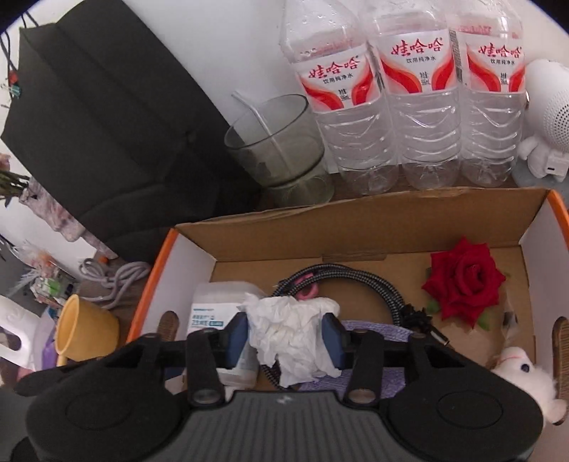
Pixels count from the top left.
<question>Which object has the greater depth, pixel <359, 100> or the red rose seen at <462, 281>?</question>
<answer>pixel <359, 100></answer>
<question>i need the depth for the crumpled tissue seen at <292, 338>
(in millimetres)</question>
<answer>133</answer>
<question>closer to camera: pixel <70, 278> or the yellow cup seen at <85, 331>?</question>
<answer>yellow cup seen at <85, 331></answer>
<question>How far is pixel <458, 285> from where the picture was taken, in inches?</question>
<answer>5.7</answer>
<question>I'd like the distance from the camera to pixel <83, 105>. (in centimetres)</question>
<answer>12.6</answer>
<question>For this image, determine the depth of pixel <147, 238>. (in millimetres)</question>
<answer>314</answer>
